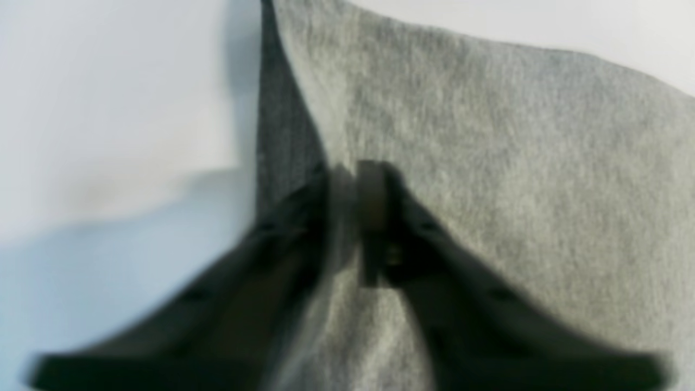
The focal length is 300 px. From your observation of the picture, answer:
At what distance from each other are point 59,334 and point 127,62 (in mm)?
83

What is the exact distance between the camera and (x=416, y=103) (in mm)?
105

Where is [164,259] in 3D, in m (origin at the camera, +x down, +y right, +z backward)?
(0.019, -0.059, -0.091)

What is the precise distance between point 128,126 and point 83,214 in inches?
1.15

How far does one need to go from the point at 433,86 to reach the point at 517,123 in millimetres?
39

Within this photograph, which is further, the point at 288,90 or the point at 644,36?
the point at 644,36

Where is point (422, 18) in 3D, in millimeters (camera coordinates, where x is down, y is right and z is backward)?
(-71, 27, -116)

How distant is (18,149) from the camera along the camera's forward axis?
0.082m

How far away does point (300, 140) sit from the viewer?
0.094 m

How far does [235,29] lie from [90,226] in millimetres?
76

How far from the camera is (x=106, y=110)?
8.8 cm

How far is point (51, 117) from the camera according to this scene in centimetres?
8.5

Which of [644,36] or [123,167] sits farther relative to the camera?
[644,36]

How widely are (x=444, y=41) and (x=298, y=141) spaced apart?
72 millimetres

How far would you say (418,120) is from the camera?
4.10 inches

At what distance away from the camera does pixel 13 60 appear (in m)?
0.082

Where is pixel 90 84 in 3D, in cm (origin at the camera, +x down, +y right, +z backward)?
(-3.4, -7.9, -8.7)

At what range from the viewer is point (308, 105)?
3.73 inches

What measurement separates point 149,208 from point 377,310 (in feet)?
0.256

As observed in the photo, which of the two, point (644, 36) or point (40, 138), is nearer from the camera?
point (40, 138)

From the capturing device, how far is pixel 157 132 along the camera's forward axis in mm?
92
